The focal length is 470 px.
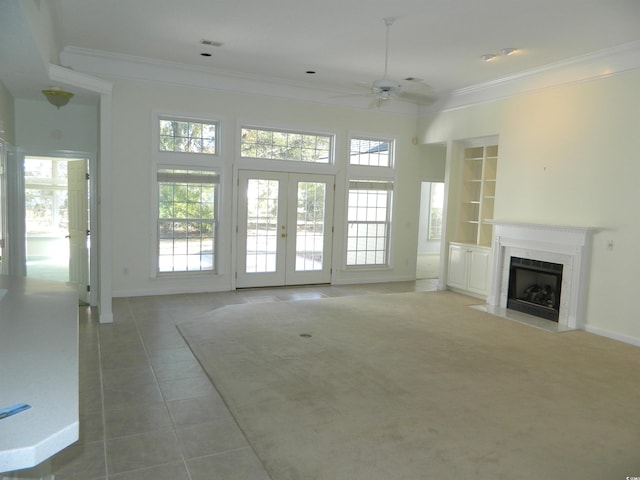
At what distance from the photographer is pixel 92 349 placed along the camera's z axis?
4.46 m

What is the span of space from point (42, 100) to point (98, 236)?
175cm

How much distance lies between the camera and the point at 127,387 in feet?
12.0

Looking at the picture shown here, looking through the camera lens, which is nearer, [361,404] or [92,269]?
[361,404]

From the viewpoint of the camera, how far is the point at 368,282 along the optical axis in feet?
27.9

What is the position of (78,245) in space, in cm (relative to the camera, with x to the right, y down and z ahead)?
(-319, 7, 623)

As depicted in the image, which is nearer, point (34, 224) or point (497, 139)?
point (497, 139)

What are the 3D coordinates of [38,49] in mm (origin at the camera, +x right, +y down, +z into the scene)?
(-2170, -1469, 3629)

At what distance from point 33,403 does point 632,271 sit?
5793 millimetres

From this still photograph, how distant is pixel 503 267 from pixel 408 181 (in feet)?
8.68

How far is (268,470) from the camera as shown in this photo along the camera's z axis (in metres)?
2.60

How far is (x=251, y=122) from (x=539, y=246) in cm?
448

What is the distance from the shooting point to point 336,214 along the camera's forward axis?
8.06 meters

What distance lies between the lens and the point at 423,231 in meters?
13.0

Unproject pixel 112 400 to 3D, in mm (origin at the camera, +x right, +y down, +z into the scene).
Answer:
(-1507, 1165, 3418)

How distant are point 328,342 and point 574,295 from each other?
3184 mm

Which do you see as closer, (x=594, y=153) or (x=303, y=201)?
(x=594, y=153)

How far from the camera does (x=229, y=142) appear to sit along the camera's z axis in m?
7.10

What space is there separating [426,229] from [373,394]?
9.86 m

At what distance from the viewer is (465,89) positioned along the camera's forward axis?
740 centimetres

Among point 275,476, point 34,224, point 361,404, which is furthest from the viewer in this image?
point 34,224

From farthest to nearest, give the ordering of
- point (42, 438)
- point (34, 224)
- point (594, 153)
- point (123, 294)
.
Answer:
point (34, 224) > point (123, 294) > point (594, 153) > point (42, 438)

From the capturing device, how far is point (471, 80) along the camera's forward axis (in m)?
6.96
